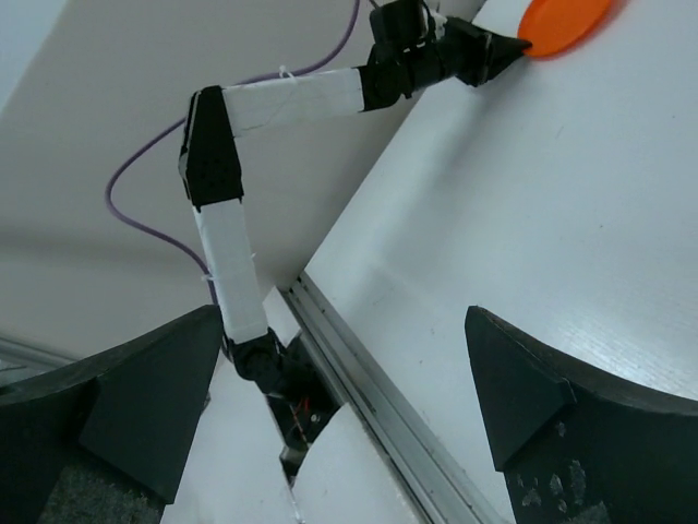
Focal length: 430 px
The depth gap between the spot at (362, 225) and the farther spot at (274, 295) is 5.1 in.
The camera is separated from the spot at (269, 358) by 23.3 in.
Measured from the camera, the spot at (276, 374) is 23.7 in away.
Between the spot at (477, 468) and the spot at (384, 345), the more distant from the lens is the spot at (384, 345).
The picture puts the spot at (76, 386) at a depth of 3.0 in.
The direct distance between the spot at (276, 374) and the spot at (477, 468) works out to 11.9 in.
